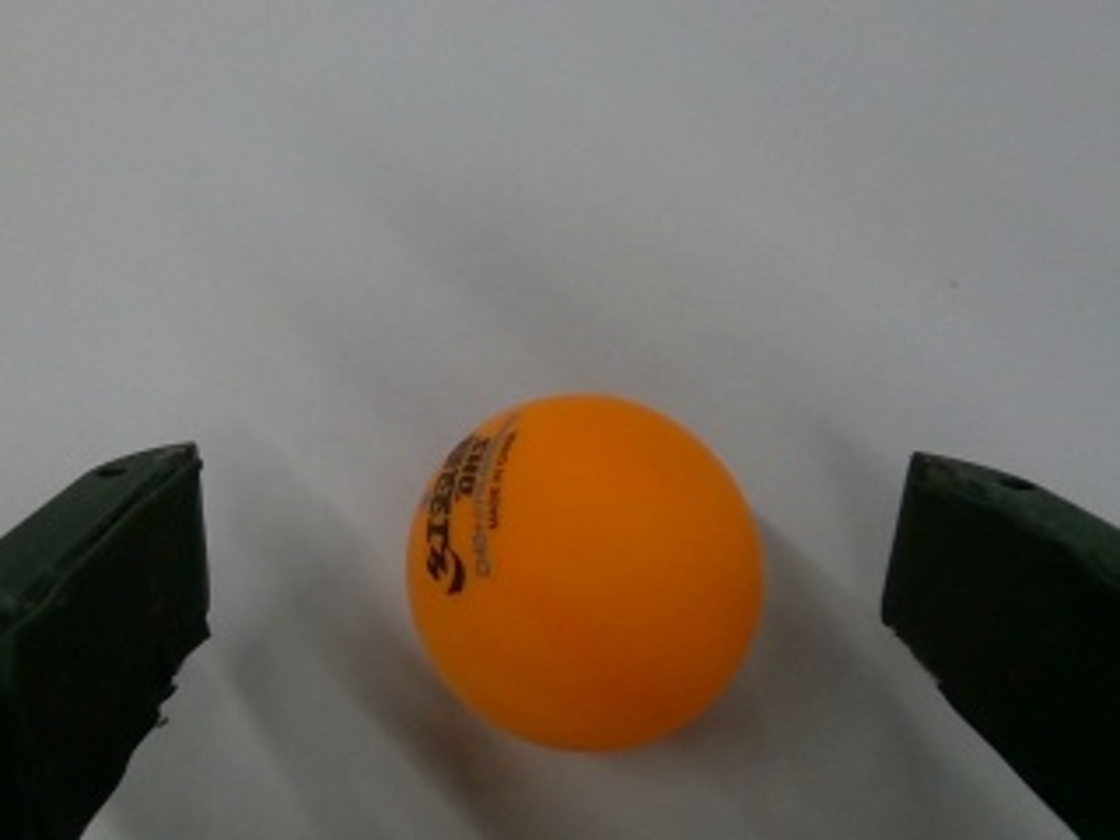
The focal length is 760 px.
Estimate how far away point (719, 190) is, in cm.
13.6
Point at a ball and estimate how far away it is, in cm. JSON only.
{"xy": [582, 568], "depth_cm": 7.3}
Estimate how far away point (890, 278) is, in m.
0.128
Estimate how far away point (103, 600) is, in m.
0.065
